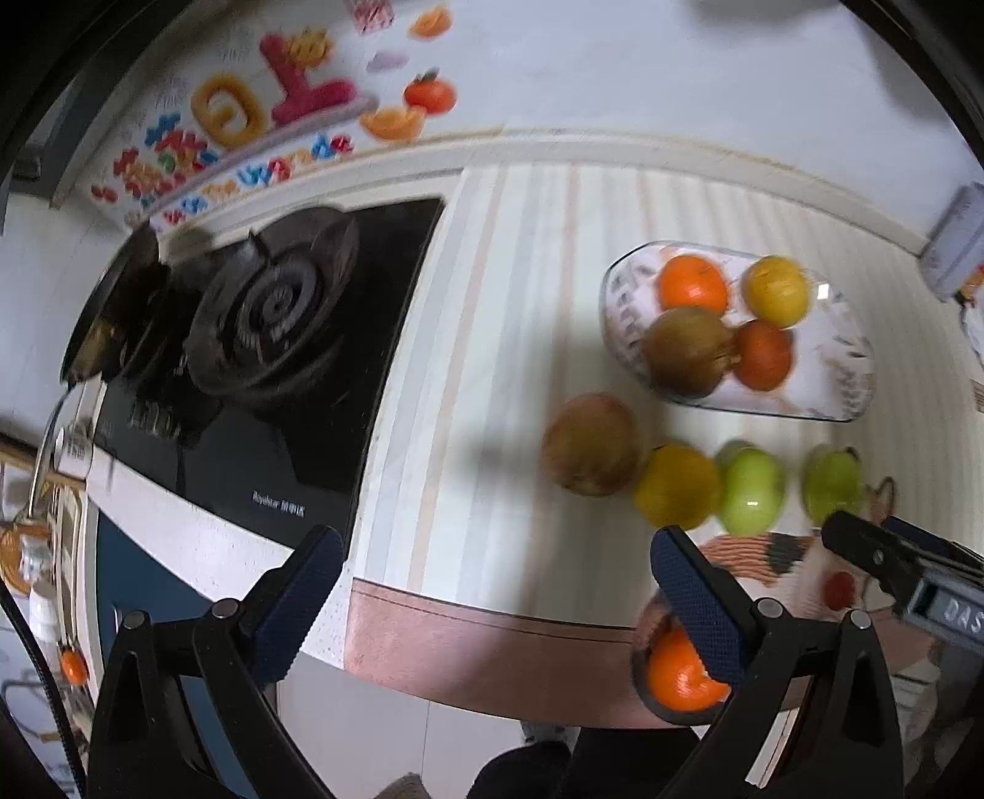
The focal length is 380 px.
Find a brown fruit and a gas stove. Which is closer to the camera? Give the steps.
Brown fruit: pixel (589, 447), depth ≈ 21.4 cm
Gas stove: pixel (268, 306), depth ≈ 36.1 cm
Comparison: 21.4 < 36.1
Closer: brown fruit
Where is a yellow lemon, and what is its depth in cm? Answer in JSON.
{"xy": [773, 284], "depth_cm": 22.0}
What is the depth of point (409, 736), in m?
0.837
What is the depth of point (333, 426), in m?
0.313
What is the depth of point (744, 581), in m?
0.217
